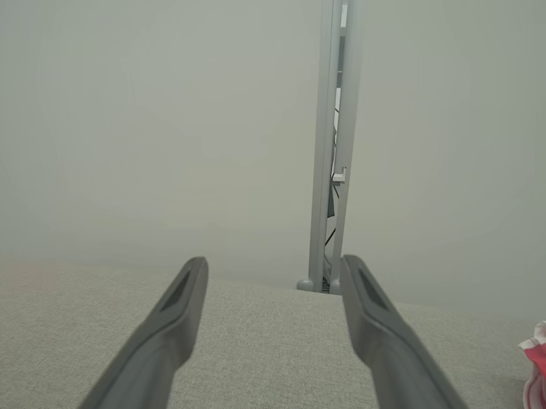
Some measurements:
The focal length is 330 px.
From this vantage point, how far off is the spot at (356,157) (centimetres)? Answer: Maybe 68.1 cm.
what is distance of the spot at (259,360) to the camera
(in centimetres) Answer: The spot at (259,360) sits about 30.5 cm away.
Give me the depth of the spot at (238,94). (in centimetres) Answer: 68.6 cm.
